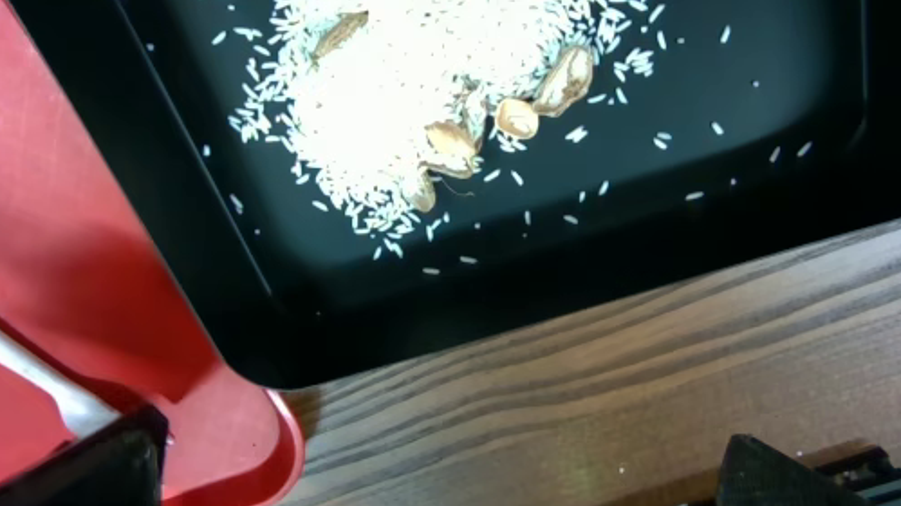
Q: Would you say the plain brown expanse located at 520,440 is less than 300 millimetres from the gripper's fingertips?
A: Yes.
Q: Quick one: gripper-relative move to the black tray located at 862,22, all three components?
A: Right by 148 millimetres, up by 58 millimetres, forward by 146 millimetres.
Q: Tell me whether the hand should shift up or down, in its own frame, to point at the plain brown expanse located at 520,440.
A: Down.
